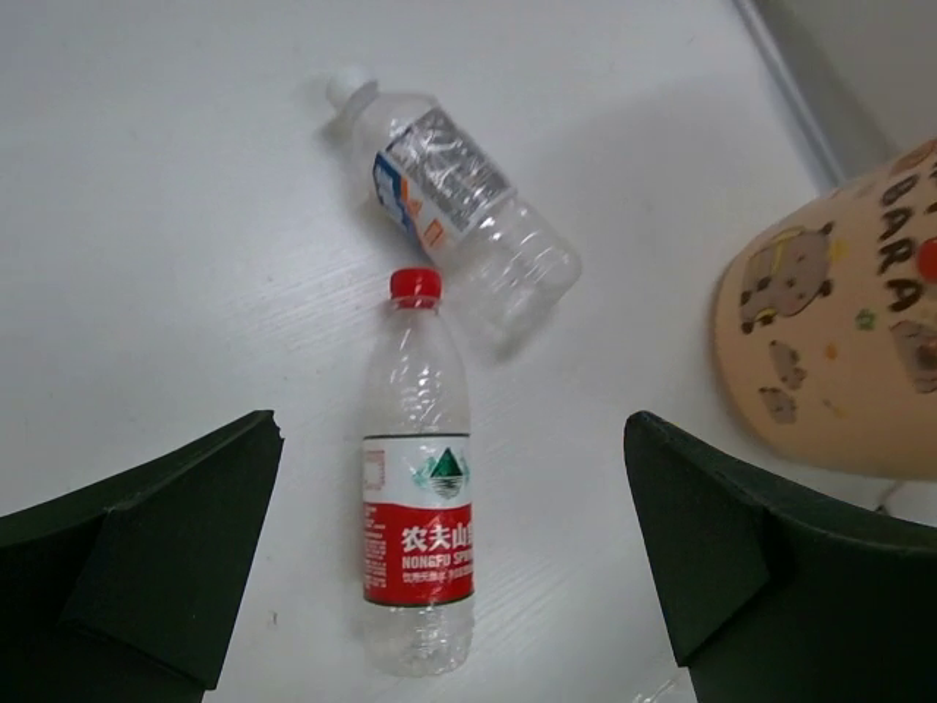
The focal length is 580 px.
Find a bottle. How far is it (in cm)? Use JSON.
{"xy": [417, 476], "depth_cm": 30.5}
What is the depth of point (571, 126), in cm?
44.7
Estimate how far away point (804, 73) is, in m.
0.541
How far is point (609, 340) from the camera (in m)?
0.425
